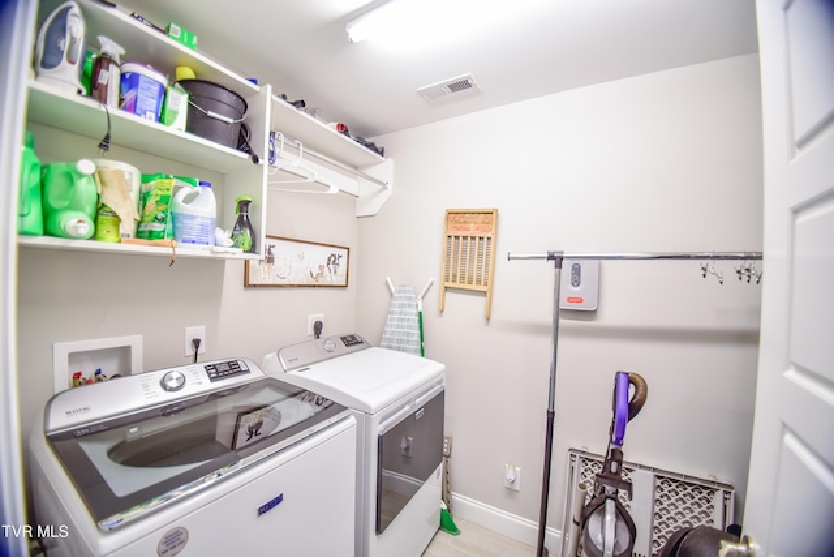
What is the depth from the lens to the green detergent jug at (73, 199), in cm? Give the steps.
Edge pixels: (69, 162), (69, 238)
Actual size across the view ≈ 20.6 cm
Size in pixels = 238 - 162 = 76 px
Focal length ≈ 310 px
Depth = focal length * actual size / size in pixels = 310 * 20.6 / 76 = 84.0 cm
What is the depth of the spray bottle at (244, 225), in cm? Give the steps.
Edge pixels: (243, 196), (243, 252)
Actual size across the view ≈ 24.6 cm
Size in pixels = 252 - 196 = 56 px
Depth = focal length * actual size / size in pixels = 310 * 24.6 / 56 = 136.2 cm
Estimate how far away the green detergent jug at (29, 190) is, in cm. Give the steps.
Edge pixels: (31, 132), (30, 235)
Actual size across the view ≈ 25.4 cm
Size in pixels = sqrt((31 - 30)^2 + (235 - 132)^2) = 103 px
Depth = focal length * actual size / size in pixels = 310 * 25.4 / 103 = 76.4 cm
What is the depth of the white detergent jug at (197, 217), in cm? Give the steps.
Edge pixels: (200, 180), (200, 245)
Actual size across the view ≈ 23.7 cm
Size in pixels = 245 - 180 = 65 px
Depth = focal length * actual size / size in pixels = 310 * 23.7 / 65 = 113.0 cm
